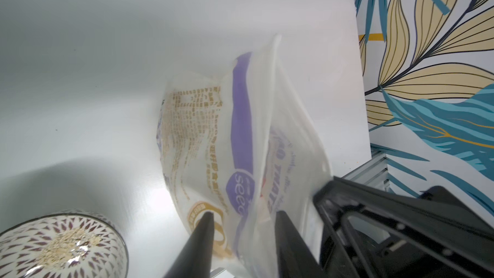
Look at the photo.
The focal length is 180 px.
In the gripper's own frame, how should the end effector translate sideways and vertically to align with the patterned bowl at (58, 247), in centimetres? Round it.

left: 19 cm, down: 11 cm

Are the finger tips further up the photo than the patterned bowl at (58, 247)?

yes

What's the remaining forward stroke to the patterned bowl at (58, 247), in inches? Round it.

2 in

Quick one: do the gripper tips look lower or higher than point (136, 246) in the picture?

higher

